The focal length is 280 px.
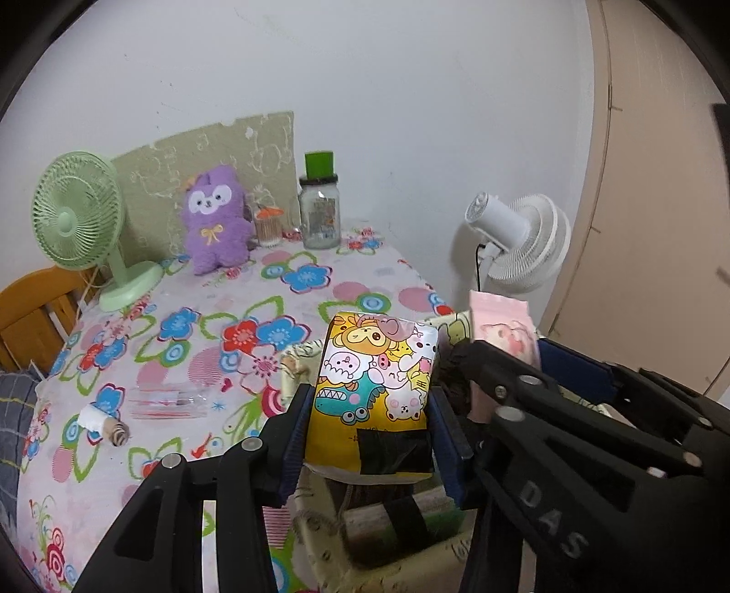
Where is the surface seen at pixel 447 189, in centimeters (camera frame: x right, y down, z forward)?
(21.9, -35.6, 69.9)

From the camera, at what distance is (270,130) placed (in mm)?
475

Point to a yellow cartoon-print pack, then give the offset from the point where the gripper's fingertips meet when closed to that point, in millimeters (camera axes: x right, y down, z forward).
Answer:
(374, 383), offset (3, -8, -17)

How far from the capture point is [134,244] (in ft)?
1.60

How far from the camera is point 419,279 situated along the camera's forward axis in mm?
451

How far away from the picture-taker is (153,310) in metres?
0.38

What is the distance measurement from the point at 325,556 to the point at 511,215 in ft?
2.38

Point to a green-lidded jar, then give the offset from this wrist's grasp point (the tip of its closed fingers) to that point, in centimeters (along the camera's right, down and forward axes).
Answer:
(320, 210), offset (-8.8, -23.3, 35.5)

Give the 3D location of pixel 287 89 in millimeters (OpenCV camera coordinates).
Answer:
(-171, -484, 427)

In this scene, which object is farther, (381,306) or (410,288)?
(410,288)

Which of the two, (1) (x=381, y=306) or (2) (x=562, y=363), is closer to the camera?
(2) (x=562, y=363)

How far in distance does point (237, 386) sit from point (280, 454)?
0.24 metres

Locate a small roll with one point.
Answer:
[105,424]

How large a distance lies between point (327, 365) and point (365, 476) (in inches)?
1.92

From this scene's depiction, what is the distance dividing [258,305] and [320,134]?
1.350 feet

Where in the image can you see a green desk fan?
(78, 215)

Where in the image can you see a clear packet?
(169, 402)

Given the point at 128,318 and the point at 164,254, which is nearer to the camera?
the point at 128,318

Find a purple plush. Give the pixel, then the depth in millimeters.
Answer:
(215, 219), 444 millimeters

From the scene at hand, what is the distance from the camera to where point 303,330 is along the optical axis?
34.9 centimetres

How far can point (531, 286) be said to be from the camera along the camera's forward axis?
2.026 feet

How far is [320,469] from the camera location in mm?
99

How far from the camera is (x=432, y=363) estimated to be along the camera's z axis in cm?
12.2
